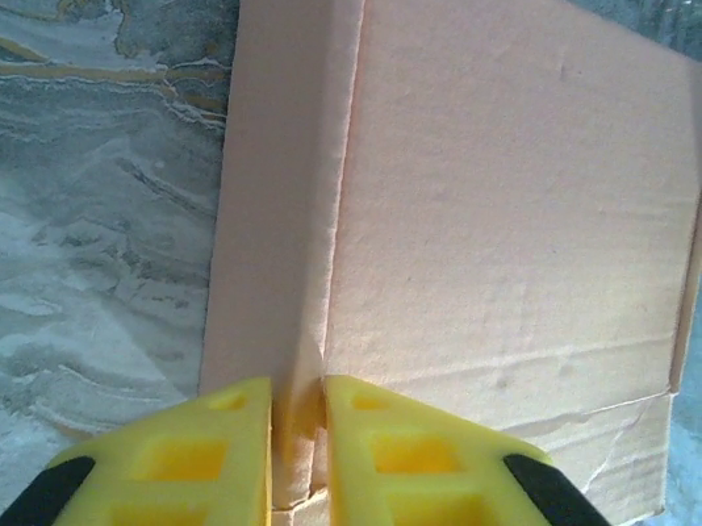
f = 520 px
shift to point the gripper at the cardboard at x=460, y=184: right by 3.3 cm and up by 3.2 cm
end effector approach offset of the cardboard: 2.8 cm
